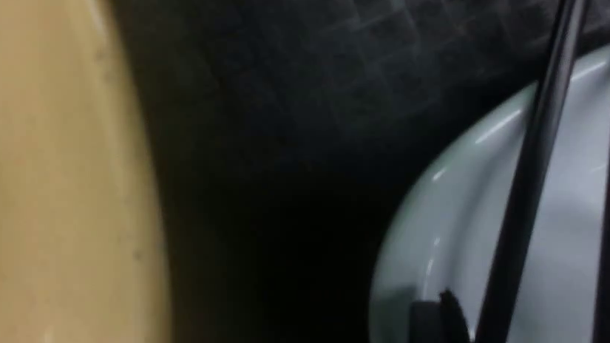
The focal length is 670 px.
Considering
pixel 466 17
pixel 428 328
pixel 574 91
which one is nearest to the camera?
pixel 428 328

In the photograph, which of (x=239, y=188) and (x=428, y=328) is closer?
(x=428, y=328)

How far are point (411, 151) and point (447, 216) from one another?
0.028 m

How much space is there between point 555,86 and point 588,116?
16mm

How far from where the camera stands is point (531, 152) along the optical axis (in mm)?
124

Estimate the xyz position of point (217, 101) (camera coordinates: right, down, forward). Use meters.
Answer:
(-0.020, -0.016, 0.155)

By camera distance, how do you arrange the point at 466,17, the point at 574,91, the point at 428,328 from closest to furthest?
1. the point at 428,328
2. the point at 574,91
3. the point at 466,17

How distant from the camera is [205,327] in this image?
16.1 cm

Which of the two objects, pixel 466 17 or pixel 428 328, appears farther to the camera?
pixel 466 17

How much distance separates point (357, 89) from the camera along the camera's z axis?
153 millimetres

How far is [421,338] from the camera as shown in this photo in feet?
0.319

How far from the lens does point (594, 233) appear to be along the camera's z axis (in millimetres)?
147

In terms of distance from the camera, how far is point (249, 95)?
0.507 ft

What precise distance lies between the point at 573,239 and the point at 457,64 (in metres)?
0.048

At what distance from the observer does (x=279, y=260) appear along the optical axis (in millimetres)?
159

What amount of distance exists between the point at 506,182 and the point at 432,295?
0.090 feet

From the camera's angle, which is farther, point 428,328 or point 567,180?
point 567,180

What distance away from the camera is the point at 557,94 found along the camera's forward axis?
0.124 m

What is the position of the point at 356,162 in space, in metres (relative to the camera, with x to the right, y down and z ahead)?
(0.012, -0.002, 0.155)

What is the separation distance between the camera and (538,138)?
123 millimetres

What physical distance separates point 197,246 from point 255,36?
0.050 m

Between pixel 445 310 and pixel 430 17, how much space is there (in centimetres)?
7.1

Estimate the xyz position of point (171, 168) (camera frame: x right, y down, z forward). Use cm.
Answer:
(-3.0, -0.1, 15.7)
